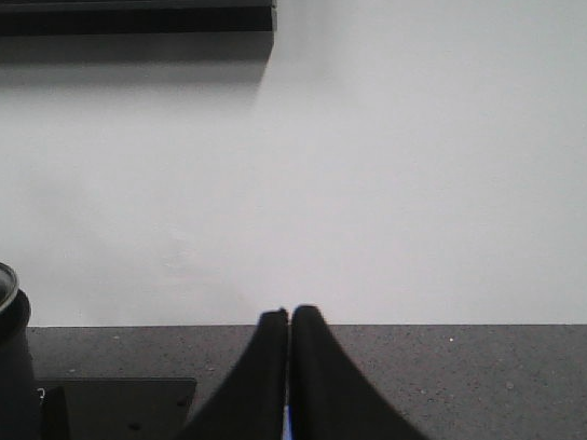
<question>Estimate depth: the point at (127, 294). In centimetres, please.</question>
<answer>59.8 cm</answer>
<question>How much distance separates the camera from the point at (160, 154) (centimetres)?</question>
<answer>54.8 cm</answer>
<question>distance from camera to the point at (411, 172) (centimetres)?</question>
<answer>55.5 cm</answer>
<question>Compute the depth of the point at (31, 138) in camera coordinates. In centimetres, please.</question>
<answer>54.3 cm</answer>
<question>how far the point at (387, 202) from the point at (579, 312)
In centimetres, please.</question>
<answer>25.9 cm</answer>
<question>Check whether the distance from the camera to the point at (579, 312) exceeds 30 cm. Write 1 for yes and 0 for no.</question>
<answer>1</answer>
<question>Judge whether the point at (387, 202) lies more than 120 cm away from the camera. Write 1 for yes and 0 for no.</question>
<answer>0</answer>
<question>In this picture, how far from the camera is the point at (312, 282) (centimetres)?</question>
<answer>59.3 cm</answer>
